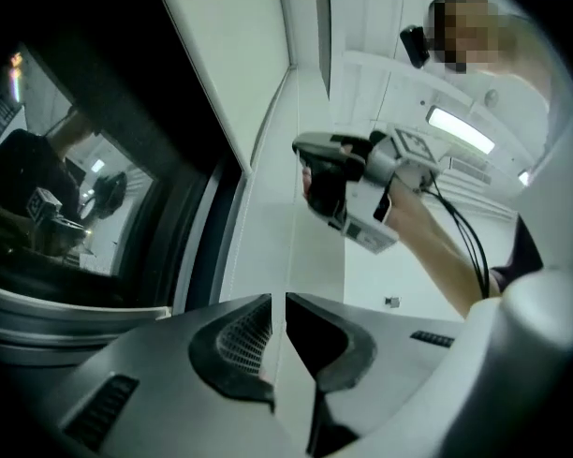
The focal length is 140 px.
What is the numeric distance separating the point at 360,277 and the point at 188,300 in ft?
6.53

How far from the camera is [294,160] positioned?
0.35 metres

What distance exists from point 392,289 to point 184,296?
2.27 meters

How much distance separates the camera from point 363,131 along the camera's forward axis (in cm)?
150.1

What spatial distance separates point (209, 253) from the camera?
25.2 centimetres

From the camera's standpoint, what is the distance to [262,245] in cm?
29.4

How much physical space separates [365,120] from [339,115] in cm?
34.3

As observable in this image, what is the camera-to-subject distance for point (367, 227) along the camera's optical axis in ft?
0.44

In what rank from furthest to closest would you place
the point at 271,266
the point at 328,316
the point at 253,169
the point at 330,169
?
the point at 253,169, the point at 271,266, the point at 330,169, the point at 328,316

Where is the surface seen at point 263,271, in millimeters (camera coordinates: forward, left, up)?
(280, 47, -86)

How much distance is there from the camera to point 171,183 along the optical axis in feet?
0.68

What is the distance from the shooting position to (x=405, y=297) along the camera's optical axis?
1.52m

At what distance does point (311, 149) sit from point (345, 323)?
0.19 m

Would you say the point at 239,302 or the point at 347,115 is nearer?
the point at 239,302

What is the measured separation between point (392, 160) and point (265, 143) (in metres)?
0.36

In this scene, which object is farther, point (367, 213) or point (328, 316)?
point (367, 213)

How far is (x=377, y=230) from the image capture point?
129 millimetres

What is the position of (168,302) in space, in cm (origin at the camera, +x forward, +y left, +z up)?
(17.7, 19.5, -12.5)

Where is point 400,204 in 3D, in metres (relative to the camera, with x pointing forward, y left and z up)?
(0.141, -0.135, 0.028)

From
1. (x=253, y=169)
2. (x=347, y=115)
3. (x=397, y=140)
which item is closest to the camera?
(x=397, y=140)

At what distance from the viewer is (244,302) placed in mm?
86

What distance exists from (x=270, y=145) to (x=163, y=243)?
36.6 centimetres

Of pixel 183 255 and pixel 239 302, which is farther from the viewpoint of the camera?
pixel 183 255
